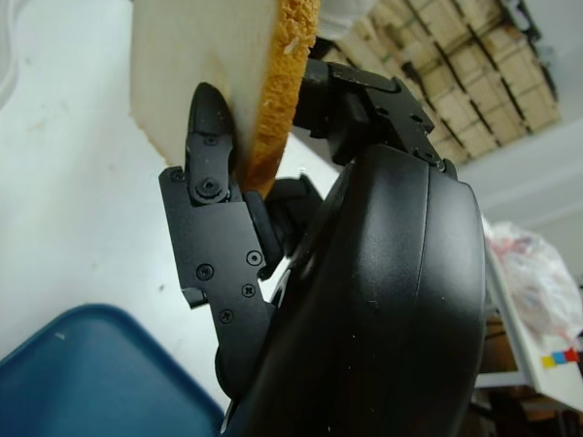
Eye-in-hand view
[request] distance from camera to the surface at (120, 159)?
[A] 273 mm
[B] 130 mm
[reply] [A]
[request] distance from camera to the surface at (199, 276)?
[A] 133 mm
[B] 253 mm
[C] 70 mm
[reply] [C]
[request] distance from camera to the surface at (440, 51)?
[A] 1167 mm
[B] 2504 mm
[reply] [B]
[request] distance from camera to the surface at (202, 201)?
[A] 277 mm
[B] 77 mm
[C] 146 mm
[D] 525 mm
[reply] [B]
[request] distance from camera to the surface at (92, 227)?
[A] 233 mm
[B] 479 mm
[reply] [A]
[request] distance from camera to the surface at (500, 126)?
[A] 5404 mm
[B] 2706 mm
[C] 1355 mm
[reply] [B]
